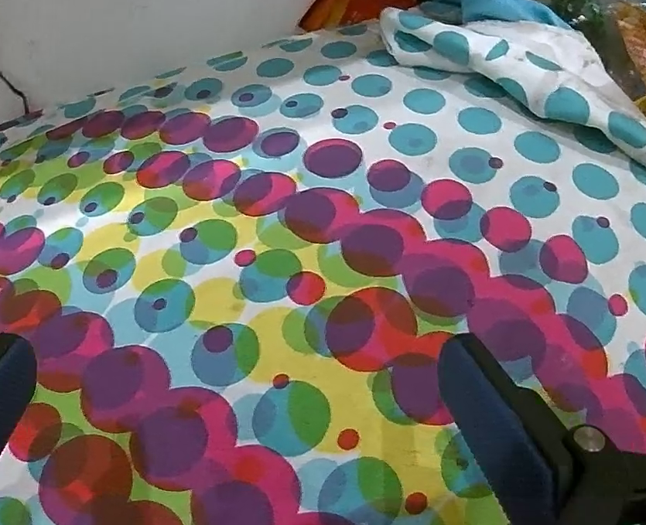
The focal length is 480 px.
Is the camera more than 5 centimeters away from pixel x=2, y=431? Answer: Yes.
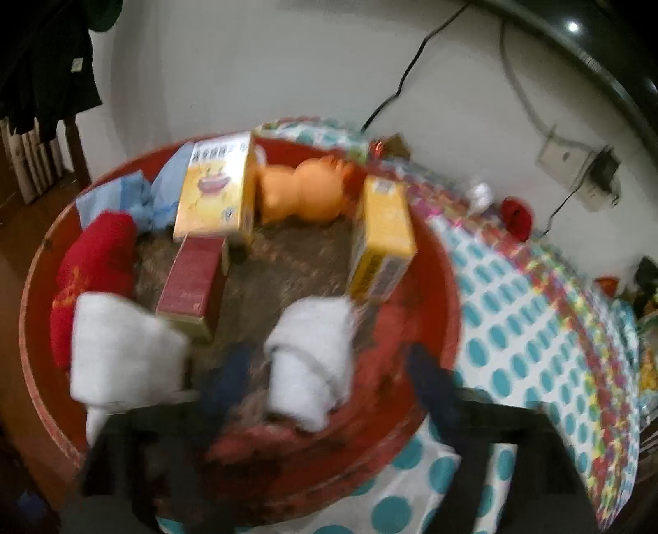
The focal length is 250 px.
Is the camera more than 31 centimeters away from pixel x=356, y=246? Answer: No.
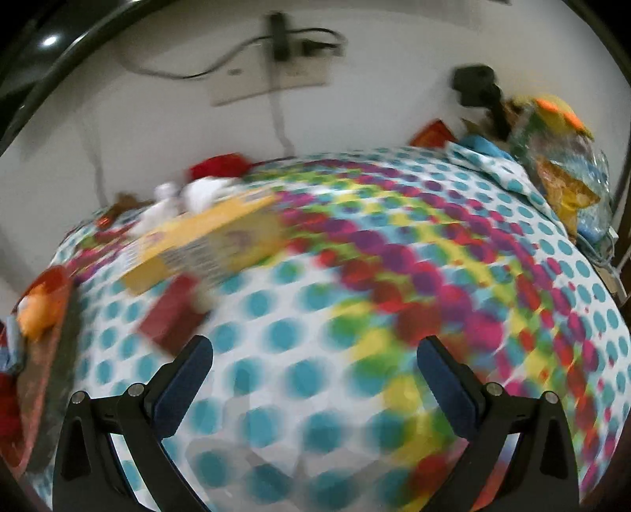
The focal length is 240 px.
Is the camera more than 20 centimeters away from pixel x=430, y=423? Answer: No.
